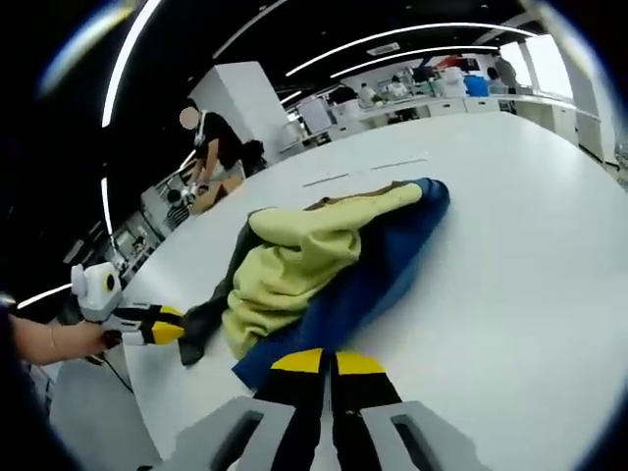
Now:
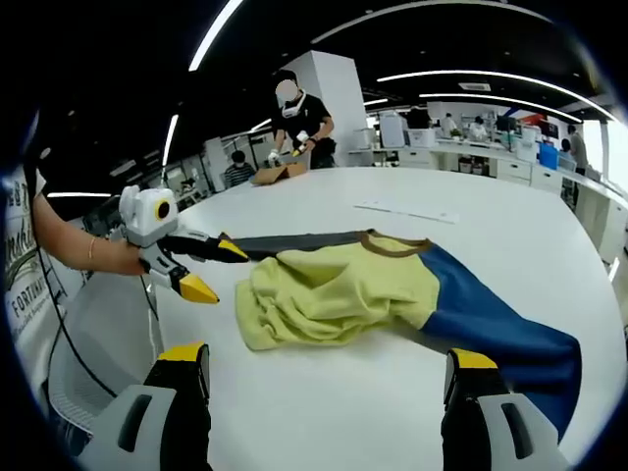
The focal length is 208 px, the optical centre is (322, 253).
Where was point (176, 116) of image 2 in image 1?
[104, 179]
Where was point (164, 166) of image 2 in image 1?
[111, 234]
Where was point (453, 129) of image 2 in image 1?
[373, 95]
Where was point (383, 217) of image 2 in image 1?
[341, 182]
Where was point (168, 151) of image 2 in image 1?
[109, 218]
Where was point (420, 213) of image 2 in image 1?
[381, 164]
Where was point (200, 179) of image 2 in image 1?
[148, 233]
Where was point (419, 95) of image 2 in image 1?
[330, 76]
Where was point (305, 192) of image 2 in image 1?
[247, 198]
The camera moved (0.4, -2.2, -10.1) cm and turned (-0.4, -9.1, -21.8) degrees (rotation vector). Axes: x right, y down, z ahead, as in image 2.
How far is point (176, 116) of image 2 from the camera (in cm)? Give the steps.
Same point in image 1: (104, 179)
Lens distortion: too large to triangulate
Depth ≈ 277.6 cm
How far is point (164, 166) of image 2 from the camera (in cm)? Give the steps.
Same point in image 1: (111, 234)
Lens distortion: too large to triangulate
Depth ≈ 403.7 cm
